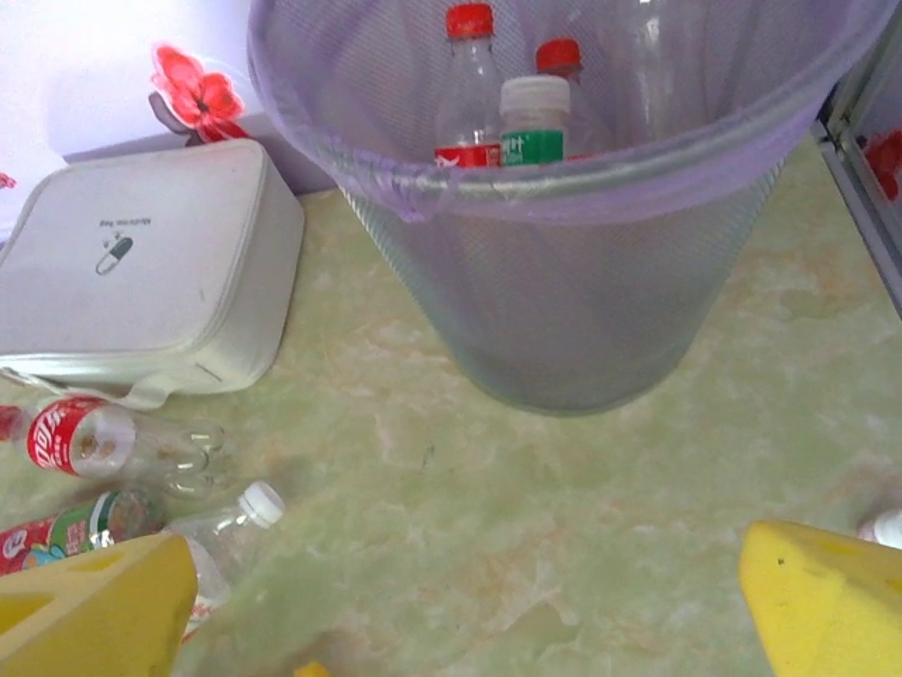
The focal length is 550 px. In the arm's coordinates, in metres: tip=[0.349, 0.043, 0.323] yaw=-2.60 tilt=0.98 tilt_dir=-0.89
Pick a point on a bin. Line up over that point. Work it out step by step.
Bin: at (564, 268)
Going straight down, the gripper lands at: (564, 631)
Offset right in the picture ≈ 0.026 m
Offset up in the picture ≈ 0.124 m
Picture right, in the arm's axes = (cos(yaw), sin(yaw)) = (cos(-2.60), sin(-2.60)) = (-0.857, -0.516)
Picture up, in the arm's axes = (-sin(yaw), cos(yaw)) = (0.516, -0.857)
Move = offset right × picture right + offset up × picture up = 0.026 × (-0.857, -0.516) + 0.124 × (0.516, -0.857) = (0.042, -0.120) m
New position = tip + move = (0.349, 0.043) + (0.042, -0.120) = (0.391, -0.077) m
Length of the move = √(0.042² + (-0.120)²) = 0.127 m
Lined up before the move (within 0.02 m)? 0.127 ≥ 0.02, so no
